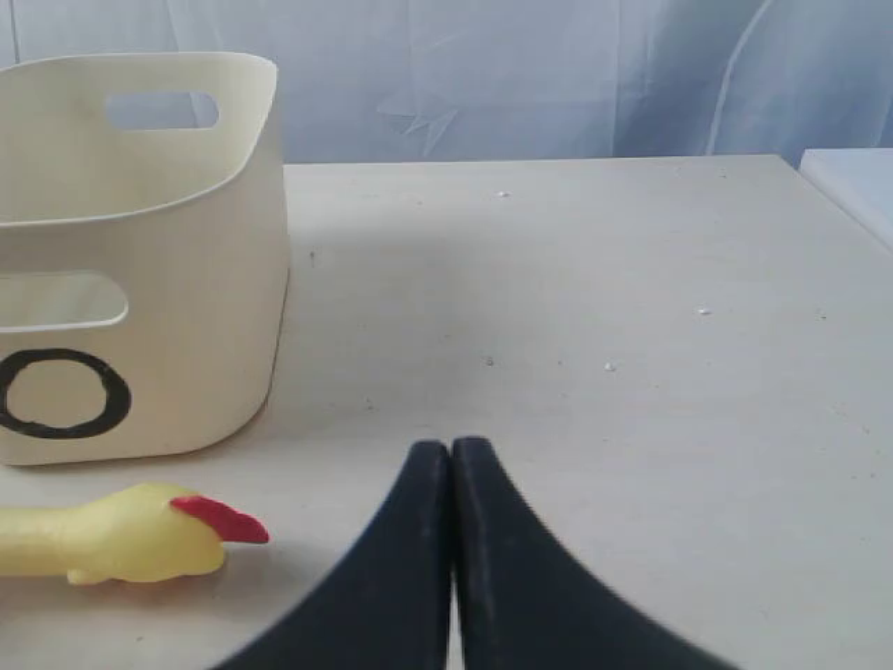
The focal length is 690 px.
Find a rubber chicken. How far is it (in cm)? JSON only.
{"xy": [147, 531], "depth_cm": 27.6}
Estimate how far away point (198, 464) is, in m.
0.36
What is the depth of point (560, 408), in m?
0.40
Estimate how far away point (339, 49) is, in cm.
72.3
